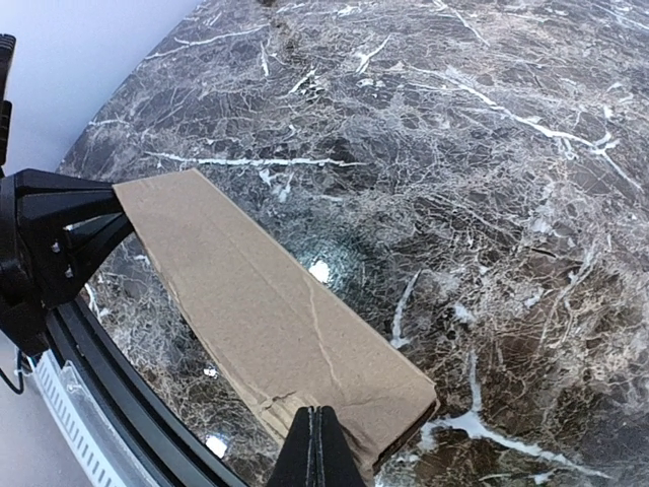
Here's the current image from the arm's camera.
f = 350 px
Prompt: which one is more distant the surface at [559, 117] or the surface at [550, 284]
Response: the surface at [559, 117]

Prompt: which one is more distant the surface at [334, 338] or the surface at [68, 138]
Response: the surface at [68, 138]

Prompt: which one is more distant the surface at [56, 20] or the surface at [278, 128]
Response: the surface at [56, 20]

Prompt: Would you say the surface at [194, 347] lies more than 37 cm from where the camera is? (Y/N)
Response: N

Prompt: What is the Euclidean distance between the surface at [56, 20] and the surface at [68, 138] (cm)?
Response: 22.4 cm

